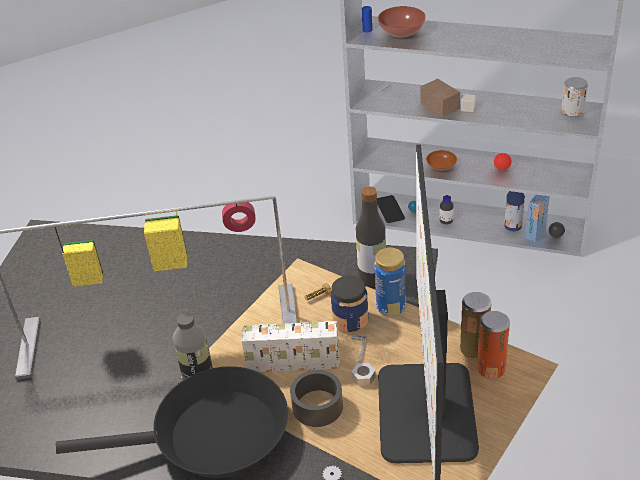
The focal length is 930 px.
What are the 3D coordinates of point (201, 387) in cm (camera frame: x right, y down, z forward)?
(-22.1, 27.5, 173.0)

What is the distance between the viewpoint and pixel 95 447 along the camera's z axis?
1600 mm

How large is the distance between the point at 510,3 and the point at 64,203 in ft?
8.137

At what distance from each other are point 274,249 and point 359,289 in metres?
0.320

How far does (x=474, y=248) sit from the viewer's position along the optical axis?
3334mm

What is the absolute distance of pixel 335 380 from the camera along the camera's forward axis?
1.686 meters

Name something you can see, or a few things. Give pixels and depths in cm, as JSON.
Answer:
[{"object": "jar", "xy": [390, 281], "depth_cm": 179.8}, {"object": "can", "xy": [472, 322], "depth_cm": 169.8}]

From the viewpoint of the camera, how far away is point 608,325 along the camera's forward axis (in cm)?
300.7

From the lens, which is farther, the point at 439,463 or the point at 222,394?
the point at 222,394

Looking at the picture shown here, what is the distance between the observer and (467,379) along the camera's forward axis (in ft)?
5.630

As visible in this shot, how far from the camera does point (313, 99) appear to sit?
416.6cm

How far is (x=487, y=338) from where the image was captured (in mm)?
1656

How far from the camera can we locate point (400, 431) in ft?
5.370

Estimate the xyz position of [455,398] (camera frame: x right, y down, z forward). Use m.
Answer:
(0.246, 0.288, 1.684)

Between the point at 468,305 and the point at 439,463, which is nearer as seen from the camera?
the point at 439,463

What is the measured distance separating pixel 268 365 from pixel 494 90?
267.0 cm

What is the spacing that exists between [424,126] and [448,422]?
244.6cm

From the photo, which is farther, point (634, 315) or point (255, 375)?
point (634, 315)
